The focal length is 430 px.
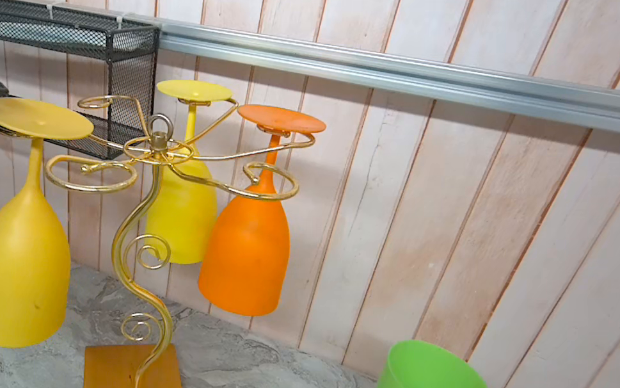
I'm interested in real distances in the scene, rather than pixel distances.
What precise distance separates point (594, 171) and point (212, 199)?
0.390 meters

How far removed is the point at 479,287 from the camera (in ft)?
1.995

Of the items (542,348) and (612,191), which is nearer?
(612,191)

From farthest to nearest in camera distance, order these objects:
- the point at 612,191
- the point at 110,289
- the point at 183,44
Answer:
the point at 110,289, the point at 612,191, the point at 183,44

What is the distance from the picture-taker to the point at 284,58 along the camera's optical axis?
0.527m

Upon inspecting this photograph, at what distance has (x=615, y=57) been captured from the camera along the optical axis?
0.518 m

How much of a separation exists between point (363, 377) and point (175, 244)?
351 millimetres

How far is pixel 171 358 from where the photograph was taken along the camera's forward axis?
52.4cm

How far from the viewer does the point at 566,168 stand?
0.555m

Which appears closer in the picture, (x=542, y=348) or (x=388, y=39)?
(x=388, y=39)

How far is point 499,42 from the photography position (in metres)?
0.529

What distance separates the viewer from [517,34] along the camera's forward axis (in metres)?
0.524

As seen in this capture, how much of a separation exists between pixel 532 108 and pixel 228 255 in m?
0.319

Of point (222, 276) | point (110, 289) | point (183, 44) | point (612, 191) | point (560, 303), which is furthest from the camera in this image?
point (110, 289)

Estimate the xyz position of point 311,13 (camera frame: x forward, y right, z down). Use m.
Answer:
(0.545, -0.005, -0.197)

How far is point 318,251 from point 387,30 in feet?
0.879

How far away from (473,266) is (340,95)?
0.829 feet

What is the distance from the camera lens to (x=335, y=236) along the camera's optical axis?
2.031 feet

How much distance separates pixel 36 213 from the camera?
0.281m

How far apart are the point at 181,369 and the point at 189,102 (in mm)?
339

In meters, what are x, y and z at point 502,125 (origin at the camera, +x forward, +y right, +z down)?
(0.552, 0.192, -0.065)

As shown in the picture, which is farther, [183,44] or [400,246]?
[400,246]

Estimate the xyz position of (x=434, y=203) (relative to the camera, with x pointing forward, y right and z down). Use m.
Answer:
(0.589, 0.138, 0.013)
